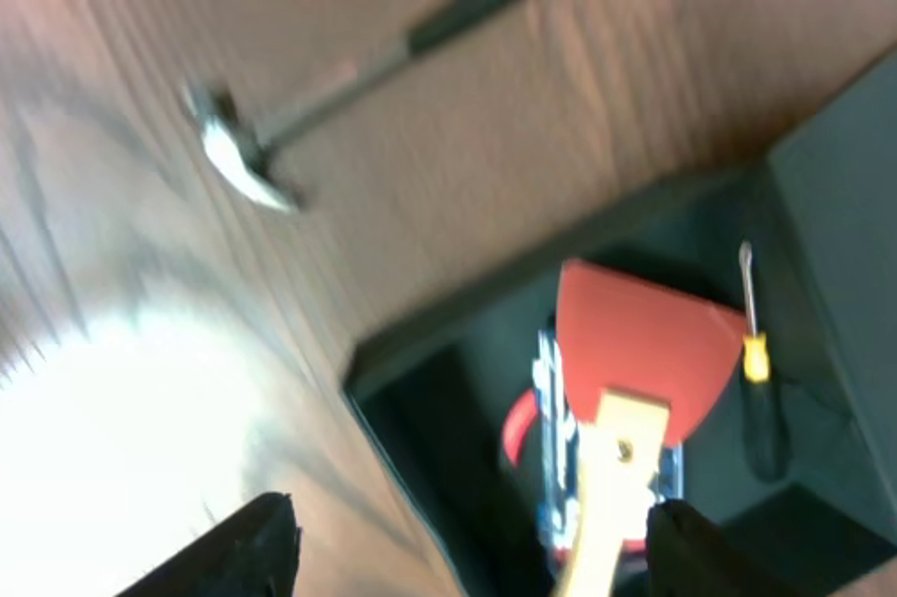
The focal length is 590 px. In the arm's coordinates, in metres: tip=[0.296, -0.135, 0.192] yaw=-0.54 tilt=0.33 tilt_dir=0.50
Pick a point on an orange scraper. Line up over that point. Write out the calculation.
Orange scraper: at (648, 339)
Spot straight below the gripper: (417, 356)
Gap right in the image ~ 0.103 m
Gap up in the image ~ -0.001 m
Image right, in the arm's axes = (cos(yaw), sin(yaw)) = (cos(-0.54), sin(-0.54)) = (0.858, -0.514)
Image up, in the arm's axes = (-sin(yaw), cos(yaw)) = (0.514, 0.858)
Move = gap right * image right + gap up * image up = 0.103 * (0.858, -0.514) + (-0.001) * (0.514, 0.858) = (0.088, -0.054) m
Target = tip + move = (0.296, -0.135) + (0.088, -0.054) = (0.384, -0.189) m
Length of the move = sqrt(0.088**2 + (-0.054)**2) = 0.103 m
Lined up already (within 0.02 m)? 0.103 >= 0.02, so no
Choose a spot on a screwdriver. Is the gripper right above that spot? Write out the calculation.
Screwdriver: at (765, 423)
Spot straight below the gripper: (417, 356)
Gap right in the image ~ 0.193 m
Gap up in the image ~ -0.058 m
Image right, in the arm's axes = (cos(yaw), sin(yaw)) = (cos(-0.54), sin(-0.54)) = (0.858, -0.514)
Image up, in the arm's axes = (-sin(yaw), cos(yaw)) = (0.514, 0.858)
Move = gap right * image right + gap up * image up = 0.193 * (0.858, -0.514) + (-0.058) * (0.514, 0.858) = (0.136, -0.149) m
Target = tip + move = (0.296, -0.135) + (0.136, -0.149) = (0.432, -0.284) m
Length of the move = sqrt(0.136**2 + (-0.149)**2) = 0.202 m
Lined up (within 0.02 m)? 0.202 >= 0.02, so no
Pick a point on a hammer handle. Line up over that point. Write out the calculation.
Hammer handle: at (442, 29)
Spot straight below the gripper: (417, 356)
Gap right in the image ~ 0.017 m
Gap up in the image ~ 0.137 m
Image right, in the arm's axes = (cos(yaw), sin(yaw)) = (cos(-0.54), sin(-0.54)) = (0.858, -0.514)
Image up, in the arm's axes = (-sin(yaw), cos(yaw)) = (0.514, 0.858)
Move = gap right * image right + gap up * image up = 0.017 * (0.858, -0.514) + 0.137 * (0.514, 0.858) = (0.085, 0.109) m
Target = tip + move = (0.296, -0.135) + (0.085, 0.109) = (0.381, -0.026) m
Length of the move = sqrt(0.085**2 + 0.109**2) = 0.138 m
Lined up already (within 0.02 m)? 0.138 >= 0.02, so no
